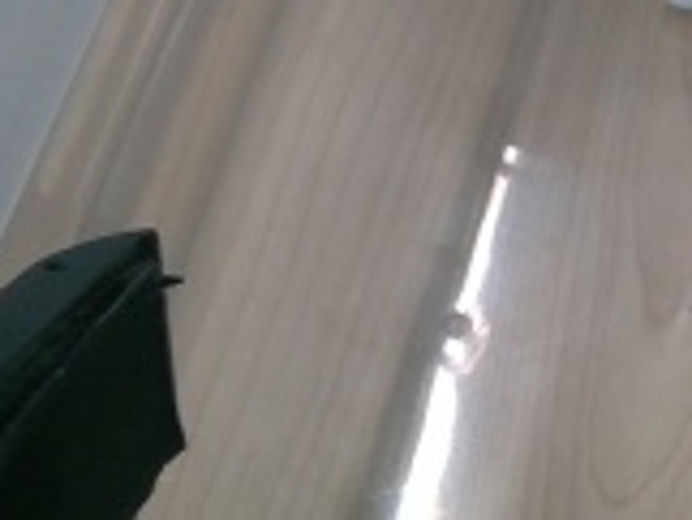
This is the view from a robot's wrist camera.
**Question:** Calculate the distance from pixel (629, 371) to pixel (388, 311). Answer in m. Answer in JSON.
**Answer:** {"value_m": 0.061}

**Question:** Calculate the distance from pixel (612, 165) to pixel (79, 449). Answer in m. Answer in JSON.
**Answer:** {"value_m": 0.175}

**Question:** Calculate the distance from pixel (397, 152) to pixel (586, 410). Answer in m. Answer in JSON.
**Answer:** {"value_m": 0.081}

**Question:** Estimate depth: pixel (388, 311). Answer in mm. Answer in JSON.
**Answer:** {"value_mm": 234}

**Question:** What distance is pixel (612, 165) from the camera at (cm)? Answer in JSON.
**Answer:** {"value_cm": 22.6}

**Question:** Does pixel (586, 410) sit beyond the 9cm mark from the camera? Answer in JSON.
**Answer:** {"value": true}

